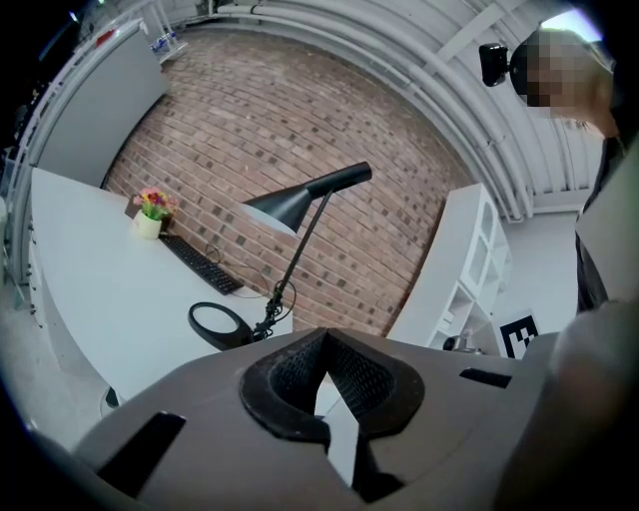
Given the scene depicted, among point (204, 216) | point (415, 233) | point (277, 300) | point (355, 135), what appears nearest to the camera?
point (277, 300)

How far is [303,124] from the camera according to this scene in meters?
0.657

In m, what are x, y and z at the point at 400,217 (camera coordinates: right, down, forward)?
(0.457, -0.224, 0.815)

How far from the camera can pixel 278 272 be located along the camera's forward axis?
684 mm

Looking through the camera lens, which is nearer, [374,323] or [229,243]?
[229,243]

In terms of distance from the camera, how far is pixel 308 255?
711 millimetres

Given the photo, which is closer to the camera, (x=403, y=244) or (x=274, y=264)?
(x=274, y=264)

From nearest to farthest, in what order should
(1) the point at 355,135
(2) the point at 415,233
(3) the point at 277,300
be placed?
(3) the point at 277,300 < (1) the point at 355,135 < (2) the point at 415,233

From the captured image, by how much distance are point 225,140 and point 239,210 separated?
1.296 ft

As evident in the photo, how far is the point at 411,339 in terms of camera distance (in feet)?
2.044

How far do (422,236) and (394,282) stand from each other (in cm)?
36.1

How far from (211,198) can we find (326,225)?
57.3cm

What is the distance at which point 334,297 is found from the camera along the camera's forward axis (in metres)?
0.754

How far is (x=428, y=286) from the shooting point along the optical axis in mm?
698

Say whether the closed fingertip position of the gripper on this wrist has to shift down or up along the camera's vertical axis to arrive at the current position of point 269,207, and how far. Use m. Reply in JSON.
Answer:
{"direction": "up", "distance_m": 0.147}

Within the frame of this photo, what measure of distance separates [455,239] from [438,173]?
1.915 feet

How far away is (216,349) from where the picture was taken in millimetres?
237

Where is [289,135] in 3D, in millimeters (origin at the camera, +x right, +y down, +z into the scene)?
(-174, -619, 647)

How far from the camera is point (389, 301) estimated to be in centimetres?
83.3

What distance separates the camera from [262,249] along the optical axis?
0.662 metres

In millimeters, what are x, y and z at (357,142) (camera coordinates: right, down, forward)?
(200, -645, 731)

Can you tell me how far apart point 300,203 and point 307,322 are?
2.051 ft

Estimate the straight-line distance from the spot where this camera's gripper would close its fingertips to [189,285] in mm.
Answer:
479

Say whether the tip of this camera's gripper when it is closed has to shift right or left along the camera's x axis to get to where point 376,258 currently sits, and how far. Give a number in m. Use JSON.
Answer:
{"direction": "right", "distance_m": 0.286}

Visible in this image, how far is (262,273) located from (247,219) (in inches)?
10.34

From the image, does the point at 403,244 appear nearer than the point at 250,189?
No

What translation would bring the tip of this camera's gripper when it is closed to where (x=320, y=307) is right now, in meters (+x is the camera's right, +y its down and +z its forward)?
(-0.017, 0.215, 0.631)
